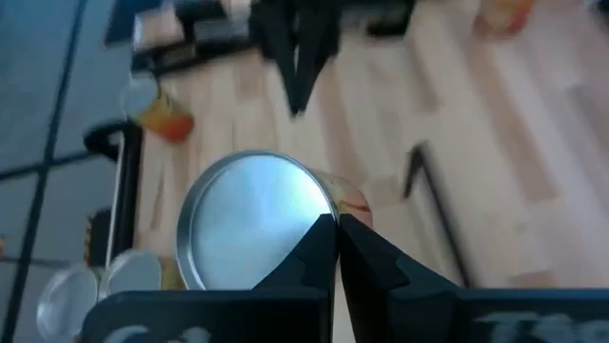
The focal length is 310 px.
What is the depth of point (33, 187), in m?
1.73
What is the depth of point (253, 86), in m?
0.52
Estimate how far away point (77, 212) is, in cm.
159.1
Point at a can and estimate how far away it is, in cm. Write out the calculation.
Position in the image: (155, 110)
Opposite edges: (140, 125), (169, 96)
Span in the image = sqrt((169 - 140)**2 + (125 - 96)**2) = 41 px
Real span ~ 6.1 cm
Depth = focal length * real span / span in the image = 310 * 6.1 / 41 = 46.1 cm
